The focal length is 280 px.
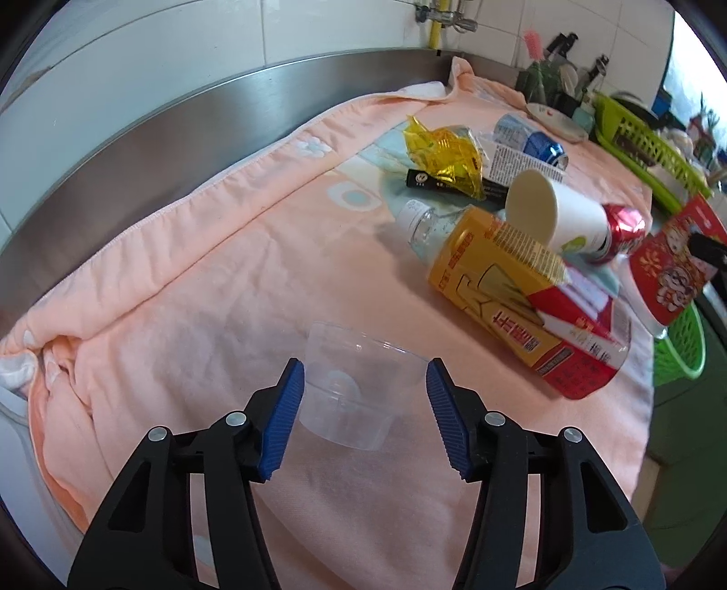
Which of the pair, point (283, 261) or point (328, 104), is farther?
point (328, 104)

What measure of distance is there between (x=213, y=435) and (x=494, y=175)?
0.945ft

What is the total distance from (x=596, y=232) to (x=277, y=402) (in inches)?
10.19

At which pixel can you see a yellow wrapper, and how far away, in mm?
(440,154), 209 mm

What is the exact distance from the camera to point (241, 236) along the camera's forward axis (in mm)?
220

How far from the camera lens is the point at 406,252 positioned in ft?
0.723

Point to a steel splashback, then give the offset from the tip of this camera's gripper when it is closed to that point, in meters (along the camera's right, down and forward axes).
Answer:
(181, 136), offset (-0.172, -0.182, 0.060)

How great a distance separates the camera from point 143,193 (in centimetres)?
18.7

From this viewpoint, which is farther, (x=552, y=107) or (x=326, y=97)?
(x=552, y=107)

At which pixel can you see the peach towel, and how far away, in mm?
[191, 291], 186 mm

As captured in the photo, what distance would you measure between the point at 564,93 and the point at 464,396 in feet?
3.045

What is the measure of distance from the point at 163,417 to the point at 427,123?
0.494 metres

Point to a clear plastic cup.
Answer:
[354,399]

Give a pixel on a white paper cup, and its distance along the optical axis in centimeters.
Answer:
(555, 213), 16.0 centimeters

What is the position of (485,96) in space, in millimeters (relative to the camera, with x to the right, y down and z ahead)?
(317, -519, 554)

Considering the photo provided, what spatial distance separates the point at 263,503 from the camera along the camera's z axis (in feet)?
0.373

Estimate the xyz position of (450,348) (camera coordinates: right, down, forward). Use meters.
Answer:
(0.055, 0.037, 0.175)

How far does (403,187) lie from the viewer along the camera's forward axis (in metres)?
0.273

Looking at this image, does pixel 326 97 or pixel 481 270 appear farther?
pixel 326 97

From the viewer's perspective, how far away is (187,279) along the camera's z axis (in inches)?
7.55

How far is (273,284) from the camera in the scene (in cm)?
19.5

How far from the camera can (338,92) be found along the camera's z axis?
0.319 m
